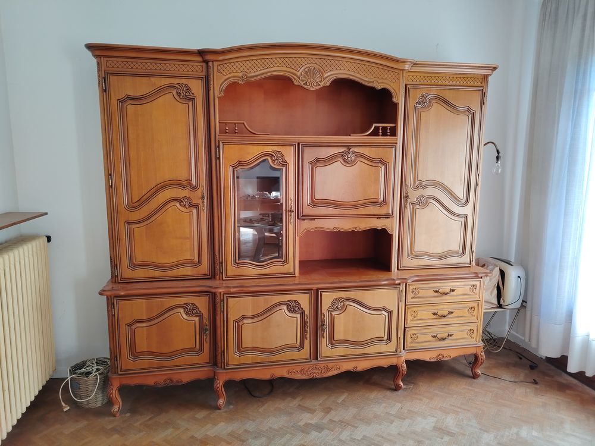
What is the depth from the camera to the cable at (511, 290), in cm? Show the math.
Opposite edges: (511, 272), (511, 308)
True span across the line of sight ~ 28.9 cm
Span in pixels = 308 - 272 = 36 px
Focal length ~ 410 px
Depth = focal length * true span / span in pixels = 410 * 28.9 / 36 = 329.1 cm
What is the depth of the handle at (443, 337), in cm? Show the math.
Opposite edges: (431, 336), (453, 335)
True span across the line of sight ~ 15.6 cm
Span in pixels = sqrt((453 - 431)**2 + (336 - 335)**2) = 22 px
Depth = focal length * true span / span in pixels = 410 * 15.6 / 22 = 290.7 cm
